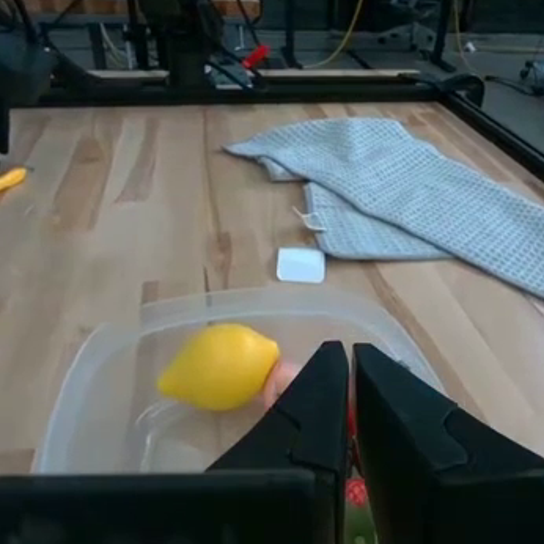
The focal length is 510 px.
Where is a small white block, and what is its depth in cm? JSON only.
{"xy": [299, 261], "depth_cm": 39.8}
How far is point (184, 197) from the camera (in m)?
0.48
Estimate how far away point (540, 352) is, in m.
0.33
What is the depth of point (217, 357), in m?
0.24
